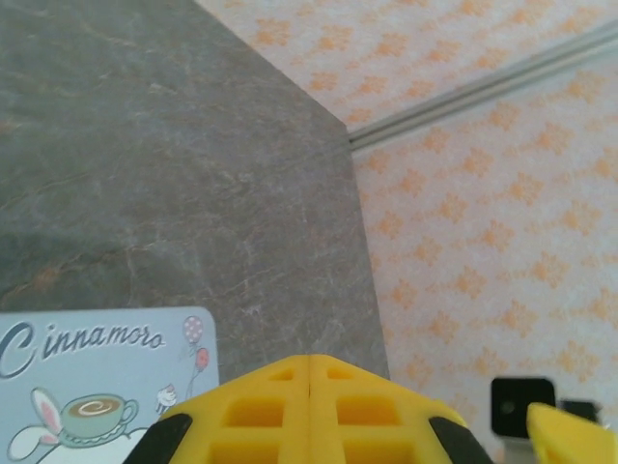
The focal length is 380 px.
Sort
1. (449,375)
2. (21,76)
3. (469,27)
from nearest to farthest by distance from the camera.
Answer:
(21,76) < (469,27) < (449,375)

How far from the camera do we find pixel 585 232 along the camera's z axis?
0.59 m

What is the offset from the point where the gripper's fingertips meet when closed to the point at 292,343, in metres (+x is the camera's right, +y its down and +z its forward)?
(-0.016, 0.097, 0.359)

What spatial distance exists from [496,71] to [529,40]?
7.2 cm

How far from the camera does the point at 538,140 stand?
650mm

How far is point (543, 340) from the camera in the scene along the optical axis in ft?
1.97

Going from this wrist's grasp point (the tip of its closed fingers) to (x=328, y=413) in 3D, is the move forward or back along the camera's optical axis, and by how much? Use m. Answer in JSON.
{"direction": "back", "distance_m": 0.029}

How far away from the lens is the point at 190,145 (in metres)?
0.39

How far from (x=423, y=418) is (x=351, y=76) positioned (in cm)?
65.5

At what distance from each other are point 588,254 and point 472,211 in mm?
187

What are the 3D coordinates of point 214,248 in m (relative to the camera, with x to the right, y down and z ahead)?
(-0.090, 0.016, 0.381)

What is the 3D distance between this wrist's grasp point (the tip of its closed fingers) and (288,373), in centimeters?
1.4

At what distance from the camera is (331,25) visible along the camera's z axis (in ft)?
1.74

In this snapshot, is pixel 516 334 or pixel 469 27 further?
pixel 516 334

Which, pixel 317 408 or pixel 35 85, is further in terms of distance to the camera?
pixel 35 85

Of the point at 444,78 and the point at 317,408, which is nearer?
the point at 317,408

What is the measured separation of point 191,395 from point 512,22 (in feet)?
2.15

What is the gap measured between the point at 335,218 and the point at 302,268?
15.3 cm

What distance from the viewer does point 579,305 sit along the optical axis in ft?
1.92

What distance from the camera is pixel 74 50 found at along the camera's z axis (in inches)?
11.88

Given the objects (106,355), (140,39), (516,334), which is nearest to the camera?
(106,355)

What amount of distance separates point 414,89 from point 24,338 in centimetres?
70.1

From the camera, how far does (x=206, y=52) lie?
44.8 cm

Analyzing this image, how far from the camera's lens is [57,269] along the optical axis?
0.828 feet

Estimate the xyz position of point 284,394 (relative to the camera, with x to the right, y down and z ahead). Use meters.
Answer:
(-0.004, 0.031, 0.072)

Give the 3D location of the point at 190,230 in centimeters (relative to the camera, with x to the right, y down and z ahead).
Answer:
(-10.8, -0.2, 36.1)

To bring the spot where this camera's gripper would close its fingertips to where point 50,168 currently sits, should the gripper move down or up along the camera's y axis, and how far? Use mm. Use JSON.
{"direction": "up", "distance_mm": 80}
